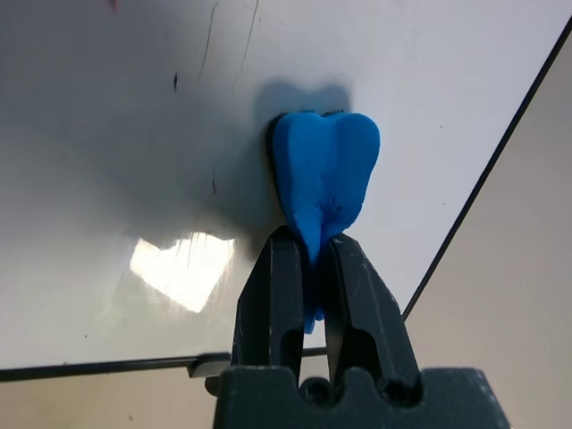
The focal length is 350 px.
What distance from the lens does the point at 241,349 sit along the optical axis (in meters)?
0.077

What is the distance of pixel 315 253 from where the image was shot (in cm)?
11.4

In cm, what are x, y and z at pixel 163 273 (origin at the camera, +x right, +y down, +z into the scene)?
(-4.2, 2.1, 12.6)

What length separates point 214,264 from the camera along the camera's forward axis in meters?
0.135

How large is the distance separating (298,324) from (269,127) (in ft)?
0.210

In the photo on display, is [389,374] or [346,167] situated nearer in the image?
[389,374]

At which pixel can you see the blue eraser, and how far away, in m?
(325, 160), 0.111 m

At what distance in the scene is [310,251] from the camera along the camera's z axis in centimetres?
11.3

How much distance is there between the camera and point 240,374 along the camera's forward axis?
6.2cm

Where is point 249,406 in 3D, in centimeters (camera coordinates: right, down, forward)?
(-0.5, 3.2, 5.8)

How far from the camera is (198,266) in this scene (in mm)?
132

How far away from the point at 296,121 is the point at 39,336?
0.112 meters

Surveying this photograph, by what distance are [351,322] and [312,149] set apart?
53 mm

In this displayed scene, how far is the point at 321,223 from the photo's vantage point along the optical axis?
11.6 cm

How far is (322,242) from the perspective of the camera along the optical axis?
116 mm

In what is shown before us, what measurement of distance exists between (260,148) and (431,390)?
84mm

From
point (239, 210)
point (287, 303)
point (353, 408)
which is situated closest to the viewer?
point (353, 408)

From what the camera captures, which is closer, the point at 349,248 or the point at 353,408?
the point at 353,408
